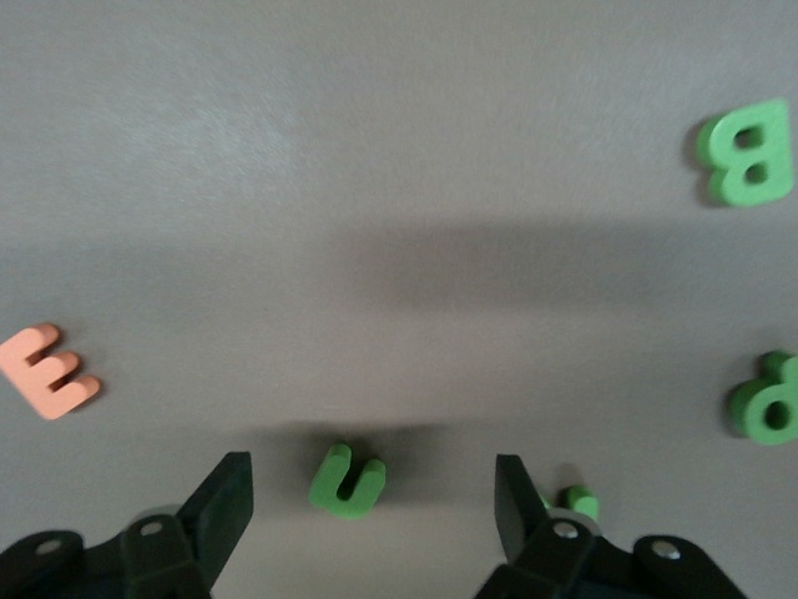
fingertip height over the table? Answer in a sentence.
I'd estimate 2.0 cm.

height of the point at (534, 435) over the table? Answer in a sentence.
Its height is 0.0 cm.

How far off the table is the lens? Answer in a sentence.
The camera is at 16.7 cm.

